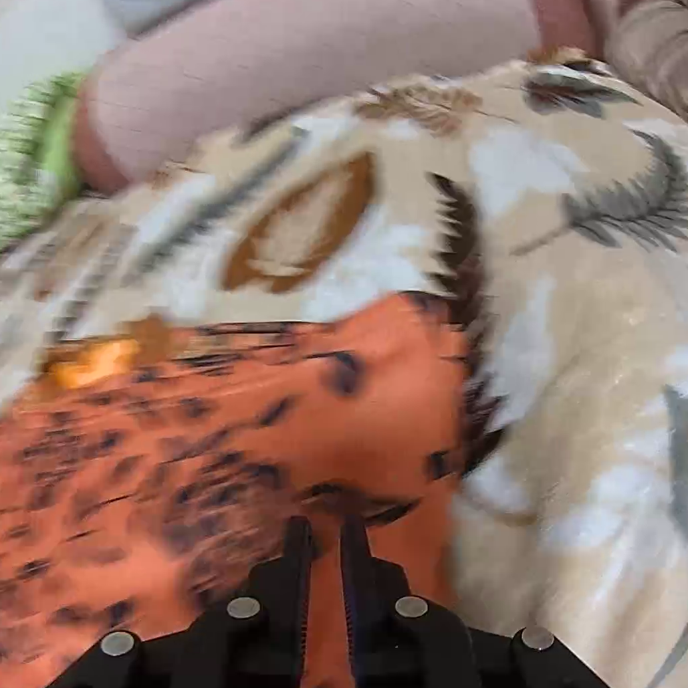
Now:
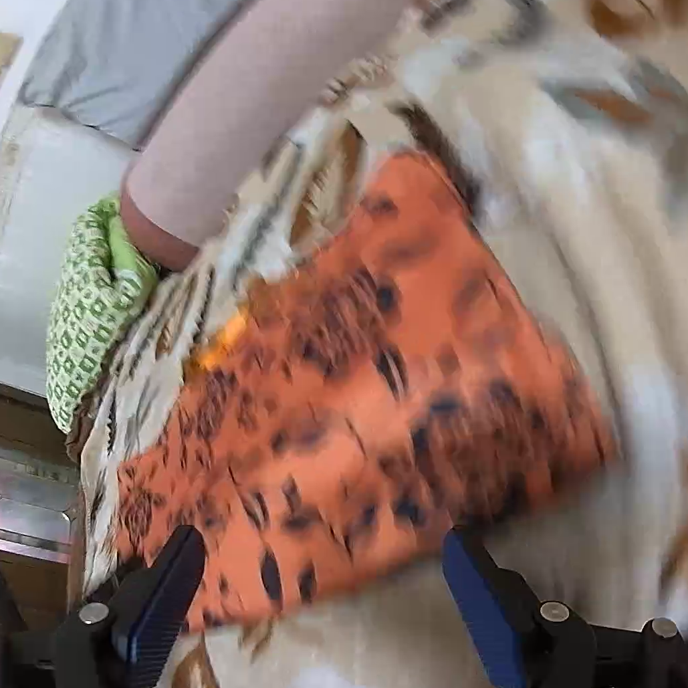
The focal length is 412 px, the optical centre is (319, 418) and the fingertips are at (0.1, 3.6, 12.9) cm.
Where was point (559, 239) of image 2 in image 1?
[545, 603]
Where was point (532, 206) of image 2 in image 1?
[545, 548]
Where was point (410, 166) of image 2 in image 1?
[418, 331]
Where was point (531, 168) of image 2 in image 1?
[579, 525]
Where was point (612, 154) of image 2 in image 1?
[670, 569]
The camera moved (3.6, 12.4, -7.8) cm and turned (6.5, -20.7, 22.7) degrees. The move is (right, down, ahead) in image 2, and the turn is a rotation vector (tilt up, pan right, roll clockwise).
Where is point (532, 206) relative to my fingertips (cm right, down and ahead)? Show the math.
Same point in image 1: (545, 548)
Lens distortion: large, but it has little effect on this depth
Corrected for the turn = (545, 548) rotated by (-6.5, 20.7, -22.7) degrees = (880, 483)
Disparity in x = 880 - 532 = 348 px
Pixels from centre = 880 - 319 = 561 px
Depth = (focal length * move right - pixels from centre * move ahead) / disparity = (412 * 3.6 - 561 * (-7.8)) / 348 = (1483.2 - (-4375.8)) / 348 = 5859 / 348 = 16.8 cm
Right of the camera: about 10.8 cm
Down from the camera: about -10.7 cm
From the fingertips = (right, down, depth) - fingertips = (10.8, -10.7, 16.8) - (0.1, 3.6, 12.9) = (10.7, -14.3, 3.9) cm
Would closing now pinch that exact spot? no
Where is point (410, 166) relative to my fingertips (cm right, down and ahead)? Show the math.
Same point in image 1: (418, 331)
Lens distortion: too large to triangulate
Depth: about 23.7 cm
Right of the camera: about 6.2 cm
Down from the camera: about -17.1 cm
From the fingertips = (right, down, depth) - fingertips = (6.2, -17.1, 23.7) - (0.1, 3.6, 12.9) = (6.1, -20.7, 10.8) cm
Would closing now pinch that exact spot? no
